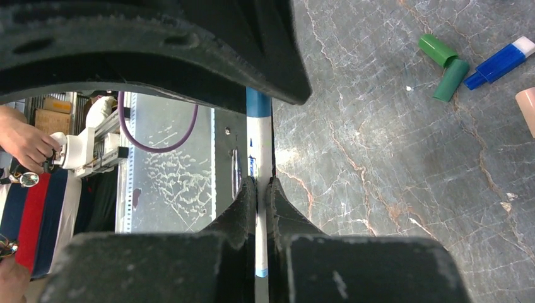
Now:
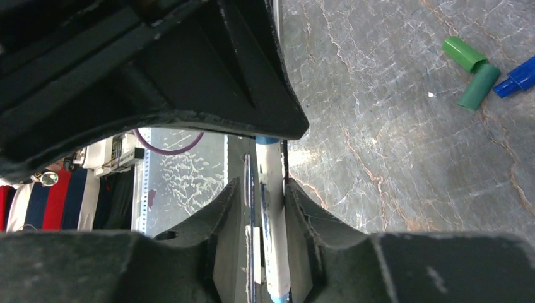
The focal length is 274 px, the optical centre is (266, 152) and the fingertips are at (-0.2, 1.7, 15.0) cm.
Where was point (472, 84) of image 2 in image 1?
[445, 78]
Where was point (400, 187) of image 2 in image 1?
[382, 175]
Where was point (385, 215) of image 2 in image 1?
[368, 203]
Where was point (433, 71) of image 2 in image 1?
[410, 66]
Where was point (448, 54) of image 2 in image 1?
[424, 50]
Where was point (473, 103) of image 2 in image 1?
[446, 95]
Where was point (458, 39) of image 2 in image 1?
[433, 37]
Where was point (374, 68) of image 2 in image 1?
[356, 64]
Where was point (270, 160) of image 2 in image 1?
[263, 138]
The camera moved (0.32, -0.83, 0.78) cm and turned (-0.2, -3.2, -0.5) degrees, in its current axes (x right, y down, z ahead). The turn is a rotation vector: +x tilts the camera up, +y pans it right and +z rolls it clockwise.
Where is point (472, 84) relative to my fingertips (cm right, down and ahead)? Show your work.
Same point in image 1: (445, 78)
Lens distortion: small
With the camera's turn undone = (445, 78) rotated by (0.2, 3.2, 0.5) degrees = (469, 76)
Disparity in y = 76 − 84 = -8 px, too small to triangulate
Depth by eye ≈ 18.8 cm
Right of the camera ≈ 14.4 cm
Down from the camera ≈ -4.7 cm
From the fingertips = (right, down, depth) − fingertips = (14.4, -4.7, 18.8) − (-0.2, 1.7, 15.0) = (14.6, -6.4, 3.8) cm
Between the fingers? no
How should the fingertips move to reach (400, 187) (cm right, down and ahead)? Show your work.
Same point in image 1: (382, 175)
Lens distortion: small
With the camera's turn undone = (382, 175) rotated by (0.2, 3.2, 0.5) degrees = (400, 176)
Disparity in y = 176 − 187 = -11 px
Pixels from centre = 176 − 152 = 24 px
Depth = (focal length × move down − pixels from centre × move ahead) ÷ disparity = (274 × (-0.83) − 24 × 0.78) ÷ (-11) = (-227.42 − 18.72) ÷ (-11) = -246.14 ÷ (-11) = 22.4 cm
Right of the camera ≈ 11.1 cm
Down from the camera ≈ 2.9 cm
From the fingertips = (right, down, depth) − fingertips = (11.1, 2.9, 22.4) − (-0.2, 1.7, 15.0) = (11.3, 1.2, 7.4) cm
Between the fingers? no
